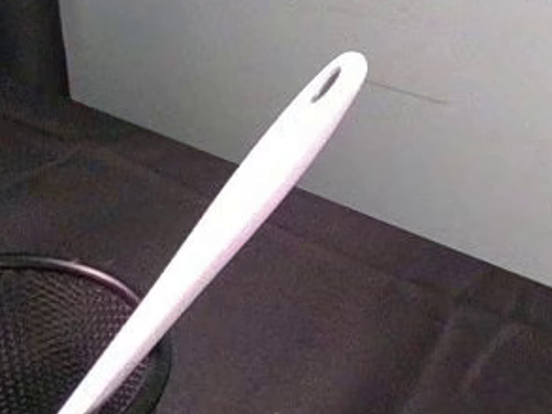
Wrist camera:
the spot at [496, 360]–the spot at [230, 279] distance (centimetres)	13.8
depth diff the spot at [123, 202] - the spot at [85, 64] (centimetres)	-55.9
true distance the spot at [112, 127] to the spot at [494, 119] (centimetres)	36.7
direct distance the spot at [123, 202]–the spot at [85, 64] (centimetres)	60.8
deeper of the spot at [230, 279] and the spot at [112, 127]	spot at [112, 127]
